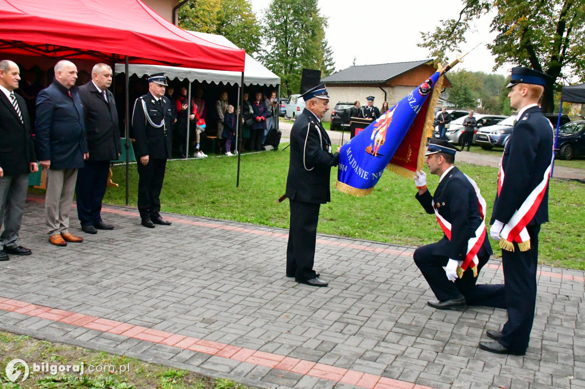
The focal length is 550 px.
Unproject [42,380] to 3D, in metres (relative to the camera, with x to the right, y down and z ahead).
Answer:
(-1.63, 1.22, 3.57)

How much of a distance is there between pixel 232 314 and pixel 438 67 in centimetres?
298

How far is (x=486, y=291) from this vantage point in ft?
17.0

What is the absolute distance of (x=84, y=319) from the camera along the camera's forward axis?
179 inches

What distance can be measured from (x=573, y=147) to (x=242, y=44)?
118ft

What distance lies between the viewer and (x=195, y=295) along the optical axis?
17.4 feet

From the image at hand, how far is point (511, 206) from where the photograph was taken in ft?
13.2

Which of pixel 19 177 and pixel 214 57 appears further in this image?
pixel 214 57

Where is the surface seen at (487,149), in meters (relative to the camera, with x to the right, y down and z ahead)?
(8.74, -2.03, 24.47)

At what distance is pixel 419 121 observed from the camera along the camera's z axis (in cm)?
538

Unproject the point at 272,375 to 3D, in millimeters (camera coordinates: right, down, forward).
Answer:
(-139, 1245, 3750)

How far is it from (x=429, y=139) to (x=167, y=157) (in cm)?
404

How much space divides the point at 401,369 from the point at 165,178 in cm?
874

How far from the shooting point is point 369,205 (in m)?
10.2

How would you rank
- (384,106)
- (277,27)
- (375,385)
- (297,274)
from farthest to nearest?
(277,27) > (384,106) > (297,274) > (375,385)

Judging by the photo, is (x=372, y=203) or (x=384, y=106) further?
(x=384, y=106)

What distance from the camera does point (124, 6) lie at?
954cm

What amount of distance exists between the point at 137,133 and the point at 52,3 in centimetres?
252

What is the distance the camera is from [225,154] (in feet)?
54.4

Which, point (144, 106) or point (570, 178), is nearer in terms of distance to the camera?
point (144, 106)

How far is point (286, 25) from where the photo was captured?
192ft

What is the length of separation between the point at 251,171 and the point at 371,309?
28.2ft

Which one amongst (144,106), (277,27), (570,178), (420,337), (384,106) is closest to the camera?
(420,337)
